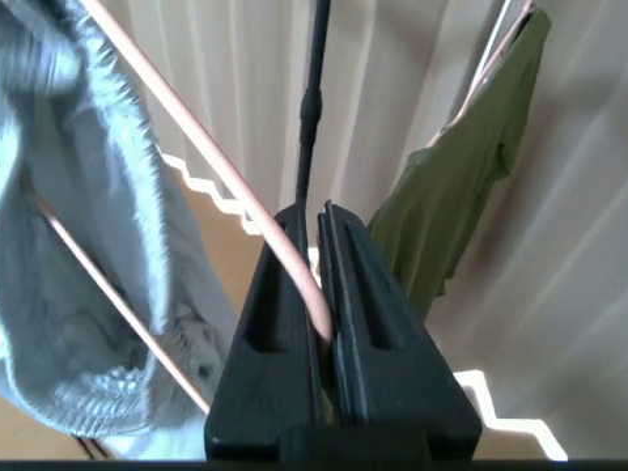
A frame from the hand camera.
Find the distance between the point at (522, 401) and the camera.
Answer: About 1123 millimeters.
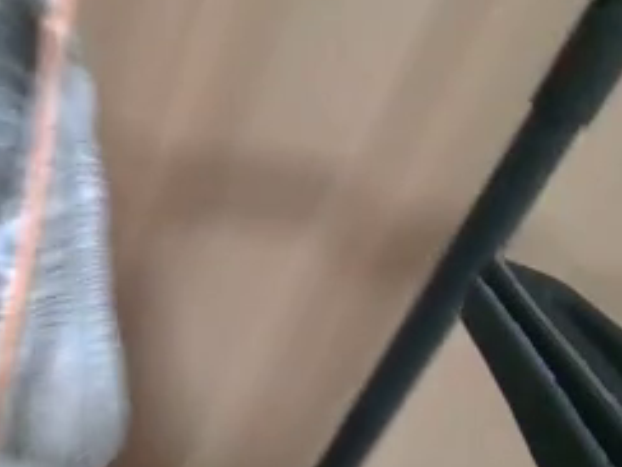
Find the distance between the point at (322, 100) and the camera.
Answer: About 623 millimeters.
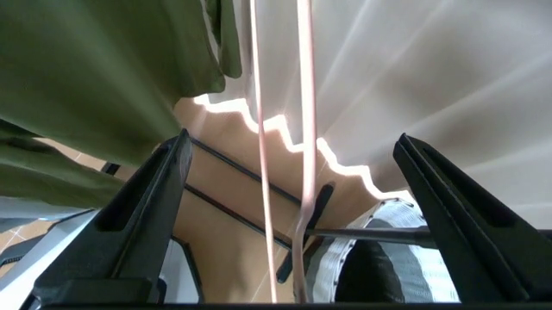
Find the distance between the point at (53, 66) and the camera.
Answer: About 291 millimeters.
